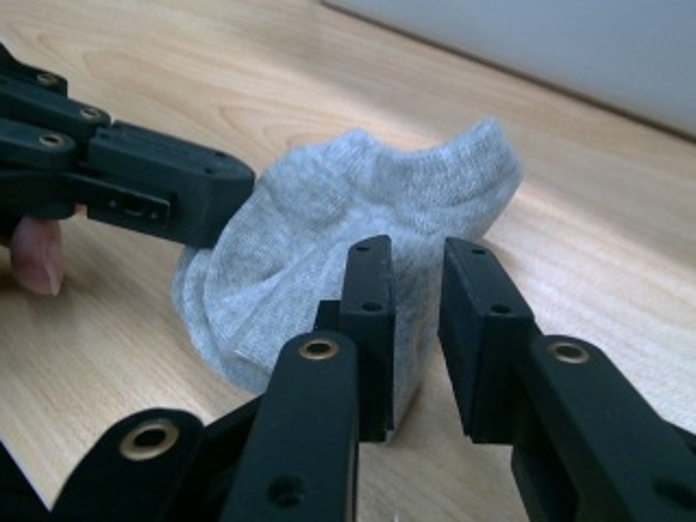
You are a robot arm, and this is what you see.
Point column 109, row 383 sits 14.8 centimeters from the camera.
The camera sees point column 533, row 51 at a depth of 16.6 centimeters.
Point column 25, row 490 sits 14.5 centimeters from the camera.
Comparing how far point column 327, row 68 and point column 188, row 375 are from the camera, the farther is point column 327, row 68.
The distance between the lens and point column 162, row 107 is 23.1 centimeters.
